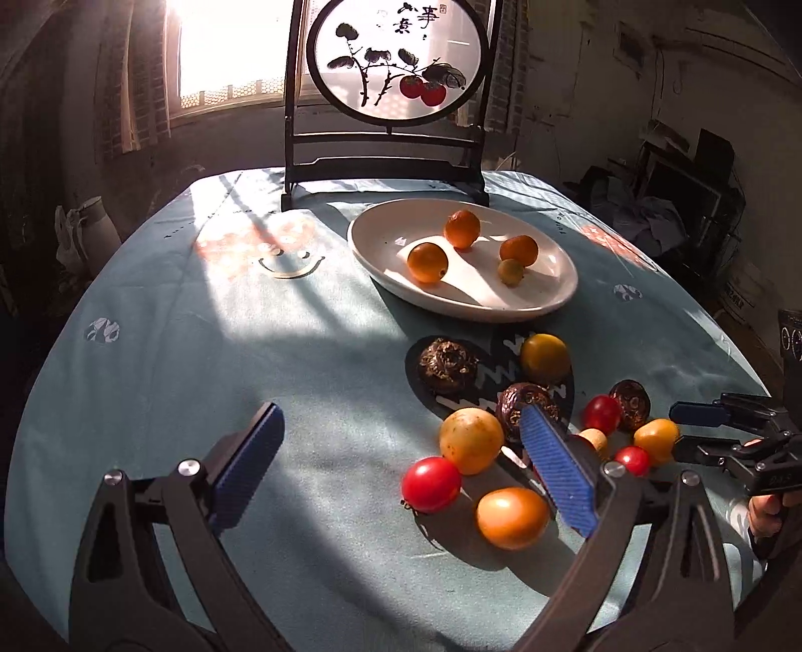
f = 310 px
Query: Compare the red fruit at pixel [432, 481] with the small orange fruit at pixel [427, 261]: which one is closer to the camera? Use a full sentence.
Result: Looking at the red fruit at pixel [432, 481] and the small orange fruit at pixel [427, 261], what sits nearer the lens is the red fruit.
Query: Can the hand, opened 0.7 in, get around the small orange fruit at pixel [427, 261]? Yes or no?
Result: No.
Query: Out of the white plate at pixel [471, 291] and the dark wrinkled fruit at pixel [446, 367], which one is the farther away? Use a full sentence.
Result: Of the white plate at pixel [471, 291] and the dark wrinkled fruit at pixel [446, 367], the more distant from the viewpoint is the white plate.
